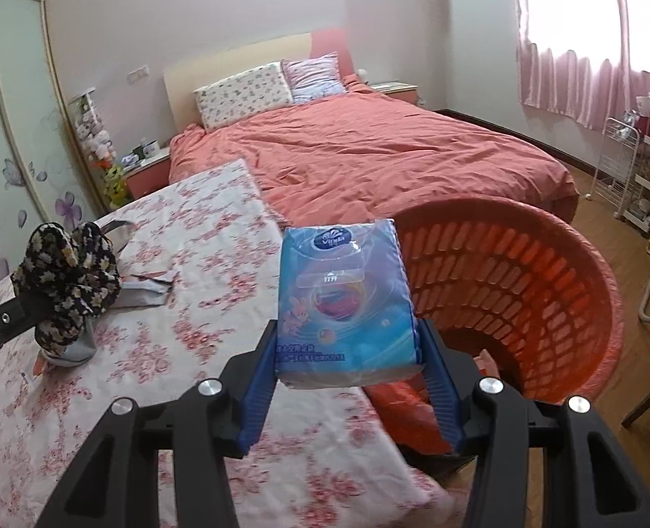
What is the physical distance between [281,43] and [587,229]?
248.3cm

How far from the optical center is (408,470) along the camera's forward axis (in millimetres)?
140

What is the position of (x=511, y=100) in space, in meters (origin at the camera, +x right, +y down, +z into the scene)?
(1.608, -1.434, 2.095)

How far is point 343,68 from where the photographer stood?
2.23 m

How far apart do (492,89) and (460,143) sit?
187.8cm

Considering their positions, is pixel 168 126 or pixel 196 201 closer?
pixel 196 201

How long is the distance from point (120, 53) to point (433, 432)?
279.7 centimetres

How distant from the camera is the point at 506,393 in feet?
0.22

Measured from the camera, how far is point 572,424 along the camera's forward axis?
0.169 feet

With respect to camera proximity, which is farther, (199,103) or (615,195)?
(199,103)

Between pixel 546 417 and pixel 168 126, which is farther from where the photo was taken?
pixel 168 126

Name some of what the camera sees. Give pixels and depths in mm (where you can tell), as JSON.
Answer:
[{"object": "wardrobe", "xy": [13, 124]}, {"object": "blue tissue pack", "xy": [344, 297], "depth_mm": 118}, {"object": "orange basket", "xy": [531, 287], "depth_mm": 329}]

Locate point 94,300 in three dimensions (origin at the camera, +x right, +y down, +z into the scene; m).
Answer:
(-0.141, 0.023, 0.151)

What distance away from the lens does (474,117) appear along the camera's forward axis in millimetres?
2612

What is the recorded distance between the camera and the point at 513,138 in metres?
1.05

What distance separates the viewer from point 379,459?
0.485 ft

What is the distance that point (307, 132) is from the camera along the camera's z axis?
1.53 meters

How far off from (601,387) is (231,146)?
5.826 ft
